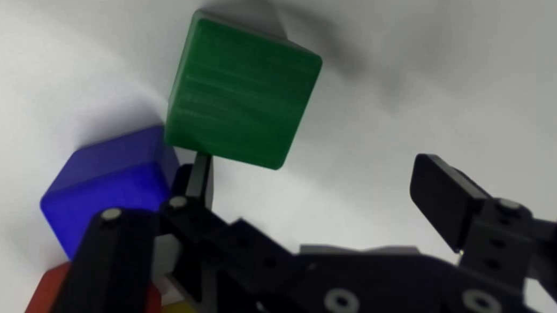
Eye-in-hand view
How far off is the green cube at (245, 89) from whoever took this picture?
The depth is 0.139 meters.
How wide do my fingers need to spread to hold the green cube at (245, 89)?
Approximately 0.051 meters.
